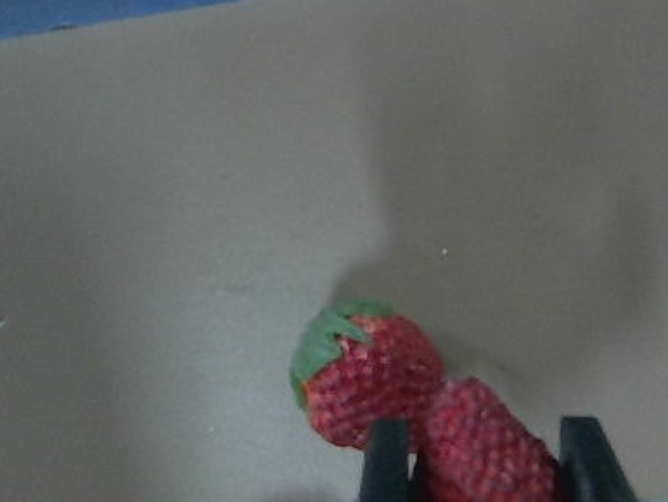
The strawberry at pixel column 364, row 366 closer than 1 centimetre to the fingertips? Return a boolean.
false

